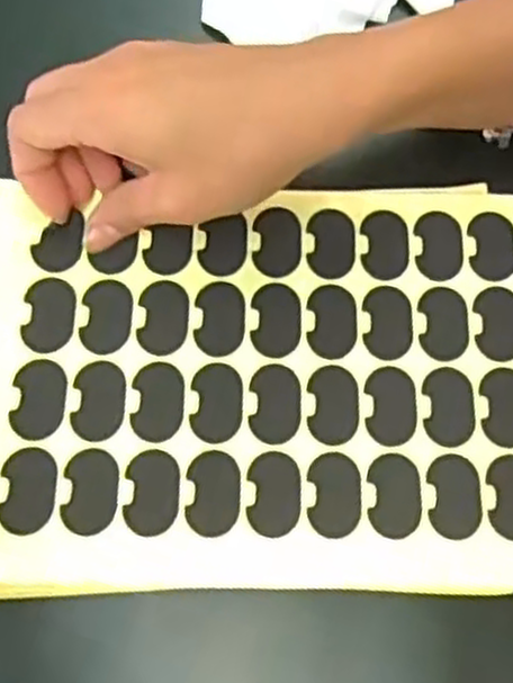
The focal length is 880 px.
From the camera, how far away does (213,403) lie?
0.341 m

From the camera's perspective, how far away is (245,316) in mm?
347

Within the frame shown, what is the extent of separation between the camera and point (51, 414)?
33.9 centimetres

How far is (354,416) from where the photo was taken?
0.340 metres

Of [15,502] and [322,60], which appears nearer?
[322,60]

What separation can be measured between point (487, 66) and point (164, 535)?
206mm

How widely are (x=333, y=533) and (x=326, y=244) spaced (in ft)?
0.361

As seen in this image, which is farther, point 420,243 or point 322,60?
point 420,243

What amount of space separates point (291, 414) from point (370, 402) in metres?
0.030

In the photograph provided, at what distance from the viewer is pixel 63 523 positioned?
33.0 centimetres

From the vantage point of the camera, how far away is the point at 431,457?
1.103 ft

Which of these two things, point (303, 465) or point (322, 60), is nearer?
point (322, 60)

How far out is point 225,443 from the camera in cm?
33.8

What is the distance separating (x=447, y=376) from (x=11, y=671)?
19.9 cm

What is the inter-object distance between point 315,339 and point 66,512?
11.0 cm

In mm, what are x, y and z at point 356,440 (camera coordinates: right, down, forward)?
(38, 36, 338)

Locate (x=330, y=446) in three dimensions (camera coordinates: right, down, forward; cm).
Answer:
(2.8, 3.8, 33.7)

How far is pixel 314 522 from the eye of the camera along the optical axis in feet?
1.086

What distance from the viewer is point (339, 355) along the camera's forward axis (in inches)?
13.58

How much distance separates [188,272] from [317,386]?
0.223 feet

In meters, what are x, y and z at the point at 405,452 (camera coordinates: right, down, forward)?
(0.056, 0.041, 0.337)
